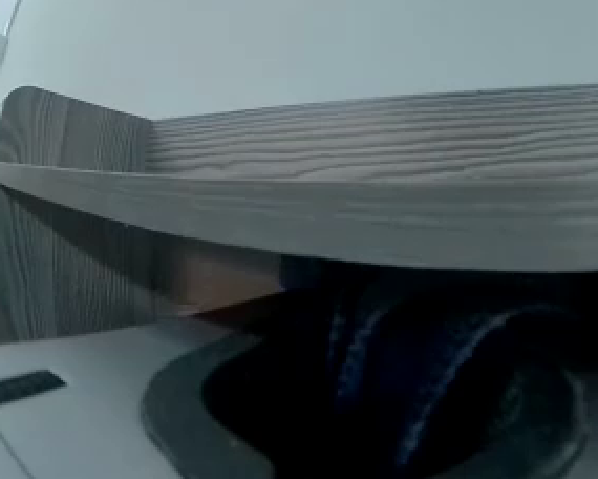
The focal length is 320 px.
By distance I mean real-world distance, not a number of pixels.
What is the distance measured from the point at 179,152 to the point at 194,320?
19.6cm

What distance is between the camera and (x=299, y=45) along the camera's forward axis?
205mm

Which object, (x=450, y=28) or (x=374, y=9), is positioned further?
(x=374, y=9)

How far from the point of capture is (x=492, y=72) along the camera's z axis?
5.54 inches

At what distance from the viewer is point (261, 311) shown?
94 millimetres

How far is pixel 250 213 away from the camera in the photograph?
0.055 m

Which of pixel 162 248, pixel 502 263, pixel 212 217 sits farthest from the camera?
pixel 162 248

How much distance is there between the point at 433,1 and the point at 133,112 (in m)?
0.313

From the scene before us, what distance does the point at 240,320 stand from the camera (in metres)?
0.089

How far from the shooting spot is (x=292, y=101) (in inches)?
8.33

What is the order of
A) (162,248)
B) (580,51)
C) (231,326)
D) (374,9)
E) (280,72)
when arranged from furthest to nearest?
1. (162,248)
2. (280,72)
3. (374,9)
4. (580,51)
5. (231,326)

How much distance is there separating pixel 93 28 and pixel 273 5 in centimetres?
36.7

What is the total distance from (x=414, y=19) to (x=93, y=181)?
0.194 metres

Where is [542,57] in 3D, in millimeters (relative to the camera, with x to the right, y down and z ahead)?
(136, -96, 124)

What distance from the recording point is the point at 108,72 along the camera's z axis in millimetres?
354

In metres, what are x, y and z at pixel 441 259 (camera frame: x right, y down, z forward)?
(0.020, 0.004, 0.043)

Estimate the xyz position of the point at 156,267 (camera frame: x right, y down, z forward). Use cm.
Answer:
(-12.7, 2.9, 29.5)

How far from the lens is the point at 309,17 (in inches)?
7.81

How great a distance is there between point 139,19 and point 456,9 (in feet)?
1.205

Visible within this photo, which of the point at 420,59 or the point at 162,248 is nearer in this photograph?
the point at 420,59

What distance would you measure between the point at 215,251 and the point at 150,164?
0.319 ft

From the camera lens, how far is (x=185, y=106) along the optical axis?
0.270 m

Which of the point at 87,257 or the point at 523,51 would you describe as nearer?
the point at 523,51
